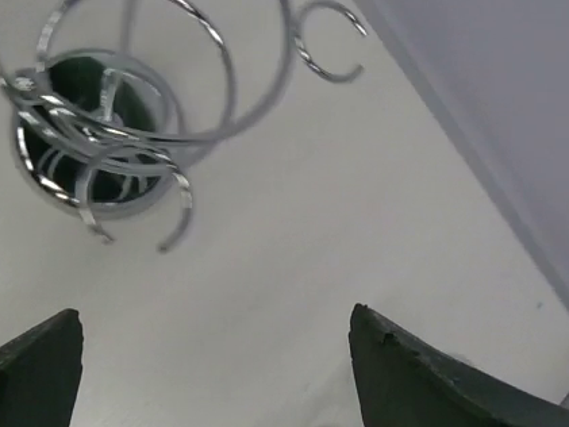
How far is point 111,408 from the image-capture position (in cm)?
41.3

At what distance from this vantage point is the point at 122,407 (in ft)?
1.367

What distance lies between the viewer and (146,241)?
0.452 m

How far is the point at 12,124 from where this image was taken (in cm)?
41.3

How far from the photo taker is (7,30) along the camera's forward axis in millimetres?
439

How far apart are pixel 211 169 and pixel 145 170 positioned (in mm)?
65

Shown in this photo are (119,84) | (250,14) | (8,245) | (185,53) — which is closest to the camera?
(8,245)

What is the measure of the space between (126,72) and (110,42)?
0.039m

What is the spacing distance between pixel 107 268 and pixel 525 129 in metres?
0.437

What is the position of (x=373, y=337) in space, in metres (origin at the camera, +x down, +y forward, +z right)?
(0.030, 0.128, 0.021)

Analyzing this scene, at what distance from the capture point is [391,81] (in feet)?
1.947

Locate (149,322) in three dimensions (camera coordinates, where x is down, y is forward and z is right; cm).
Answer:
(9.3, 43.9, -11.6)

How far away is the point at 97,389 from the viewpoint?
0.411m

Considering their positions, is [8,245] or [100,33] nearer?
[8,245]

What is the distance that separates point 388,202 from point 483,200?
0.124 m

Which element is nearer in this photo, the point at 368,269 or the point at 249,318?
the point at 249,318

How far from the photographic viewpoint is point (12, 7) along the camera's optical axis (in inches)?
17.52

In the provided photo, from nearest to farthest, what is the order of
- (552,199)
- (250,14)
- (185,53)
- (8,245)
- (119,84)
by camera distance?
(8,245), (119,84), (185,53), (250,14), (552,199)

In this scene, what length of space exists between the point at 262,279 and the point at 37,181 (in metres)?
0.213

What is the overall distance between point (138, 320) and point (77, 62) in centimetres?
22.5

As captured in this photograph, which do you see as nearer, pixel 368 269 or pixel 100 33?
pixel 100 33

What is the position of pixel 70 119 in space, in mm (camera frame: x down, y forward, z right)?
(-77, 425, -176)

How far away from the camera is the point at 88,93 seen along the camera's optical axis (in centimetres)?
43.6
